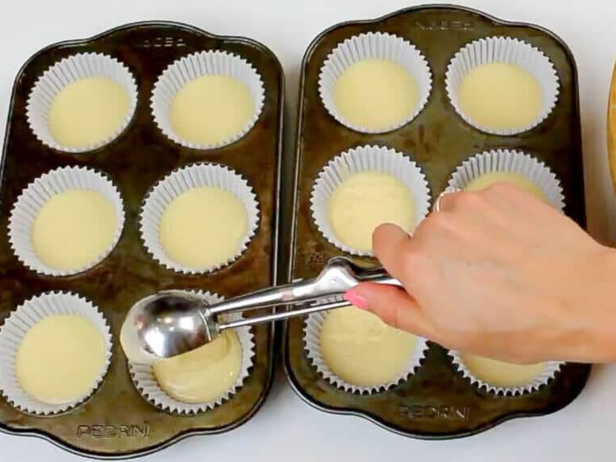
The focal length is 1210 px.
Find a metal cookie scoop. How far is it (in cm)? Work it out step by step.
Location: (201, 324)
Edges: (119, 336), (395, 279)
Size in the image = √((395 - 119)² + (336 - 279)²) = 282 px
Physical size ≈ 15.9 cm
Depth = focal length · physical size / size in the image = 1210 · 15.9 / 282 = 68.2 cm
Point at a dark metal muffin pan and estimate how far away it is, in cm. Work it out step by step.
Location: (131, 259)
Edges: (84, 453), (180, 26)
Size in the image = √((180 - 84)² + (453 - 26)²) = 438 px
Physical size ≈ 27.3 cm
Depth = focal length · physical size / size in the image = 1210 · 27.3 / 438 = 75.4 cm
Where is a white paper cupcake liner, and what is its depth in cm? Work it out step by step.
Location: (192, 408)
Edges: (150, 402), (250, 330)
Size in the image = √((250 - 150)² + (402 - 330)²) = 123 px
Physical size ≈ 7.4 cm
Depth = focal length · physical size / size in the image = 1210 · 7.4 / 123 = 72.8 cm
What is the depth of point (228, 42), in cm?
80.3
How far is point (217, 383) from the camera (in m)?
0.730
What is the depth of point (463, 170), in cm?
75.5
